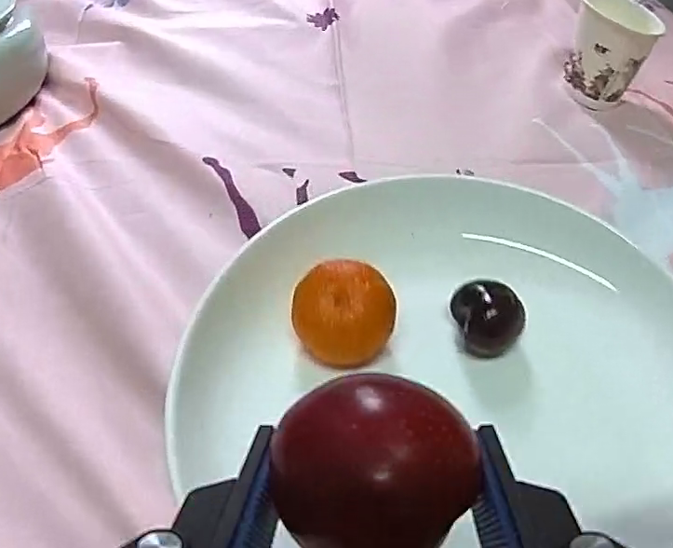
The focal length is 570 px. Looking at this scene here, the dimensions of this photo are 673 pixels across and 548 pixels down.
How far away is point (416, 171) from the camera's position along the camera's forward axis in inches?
13.96

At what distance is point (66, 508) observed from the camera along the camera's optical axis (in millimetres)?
212

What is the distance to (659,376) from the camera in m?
0.249

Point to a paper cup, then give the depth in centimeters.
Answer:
(612, 61), 37.6 centimeters

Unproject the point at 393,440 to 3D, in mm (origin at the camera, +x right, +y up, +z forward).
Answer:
(10, -28, 95)

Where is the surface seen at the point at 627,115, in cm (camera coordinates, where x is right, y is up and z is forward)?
(23.3, 13.1, 40.7)

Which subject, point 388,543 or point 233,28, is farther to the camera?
point 233,28

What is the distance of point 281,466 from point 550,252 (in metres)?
0.232

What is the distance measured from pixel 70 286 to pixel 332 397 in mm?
230

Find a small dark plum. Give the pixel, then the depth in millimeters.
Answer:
(486, 319), 247 millimeters

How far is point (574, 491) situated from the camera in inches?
8.61

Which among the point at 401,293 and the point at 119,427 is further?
the point at 401,293

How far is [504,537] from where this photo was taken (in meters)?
0.083

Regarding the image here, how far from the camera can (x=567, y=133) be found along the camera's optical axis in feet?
1.269

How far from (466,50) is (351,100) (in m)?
0.129

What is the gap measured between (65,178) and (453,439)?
0.319m

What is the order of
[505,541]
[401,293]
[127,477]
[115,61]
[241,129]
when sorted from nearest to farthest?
[505,541], [127,477], [401,293], [241,129], [115,61]

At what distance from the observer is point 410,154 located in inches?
14.39

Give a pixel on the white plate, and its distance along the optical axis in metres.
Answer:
(635, 409), 0.243 metres

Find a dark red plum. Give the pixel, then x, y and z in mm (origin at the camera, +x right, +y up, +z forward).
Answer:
[375,475], at (6, -34, 92)

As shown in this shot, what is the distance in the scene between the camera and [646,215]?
334 millimetres
